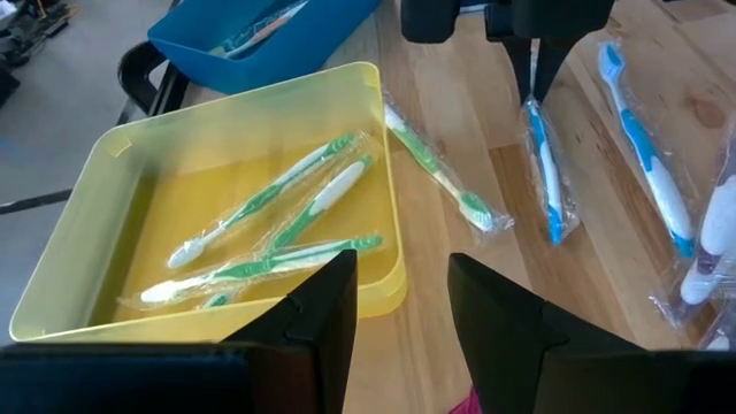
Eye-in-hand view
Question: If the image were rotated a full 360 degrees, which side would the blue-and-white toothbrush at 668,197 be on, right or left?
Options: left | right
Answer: right

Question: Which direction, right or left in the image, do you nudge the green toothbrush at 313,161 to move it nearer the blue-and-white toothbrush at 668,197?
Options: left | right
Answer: right

